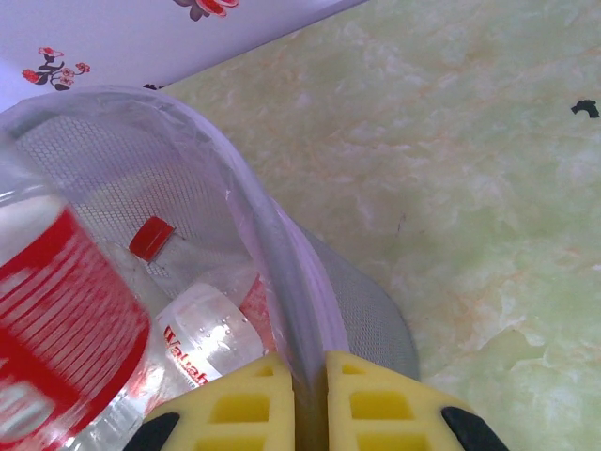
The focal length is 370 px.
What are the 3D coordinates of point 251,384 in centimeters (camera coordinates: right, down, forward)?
(-1.0, 3.2, 7.3)

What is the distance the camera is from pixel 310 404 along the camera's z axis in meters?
0.078

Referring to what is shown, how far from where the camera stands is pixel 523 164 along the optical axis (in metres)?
0.331

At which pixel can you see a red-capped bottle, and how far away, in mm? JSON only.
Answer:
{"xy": [193, 324], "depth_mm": 182}

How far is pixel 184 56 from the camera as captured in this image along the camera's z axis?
22.20 inches

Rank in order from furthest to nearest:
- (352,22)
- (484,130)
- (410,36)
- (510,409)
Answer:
(352,22) → (410,36) → (484,130) → (510,409)

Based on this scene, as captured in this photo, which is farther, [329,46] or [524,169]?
[329,46]

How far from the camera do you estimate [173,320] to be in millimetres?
183

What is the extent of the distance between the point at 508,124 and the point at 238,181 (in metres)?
0.337

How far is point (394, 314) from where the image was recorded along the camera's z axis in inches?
13.26

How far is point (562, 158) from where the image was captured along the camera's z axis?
1.044 feet

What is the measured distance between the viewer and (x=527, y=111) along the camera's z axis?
0.341 metres

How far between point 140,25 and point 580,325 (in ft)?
2.022

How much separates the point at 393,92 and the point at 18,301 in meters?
0.387

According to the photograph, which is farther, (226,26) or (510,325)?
(226,26)

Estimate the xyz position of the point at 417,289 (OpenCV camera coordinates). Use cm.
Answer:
(10.7, 6.0, 34.2)

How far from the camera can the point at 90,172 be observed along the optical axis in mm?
197

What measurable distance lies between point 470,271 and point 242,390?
0.989 feet
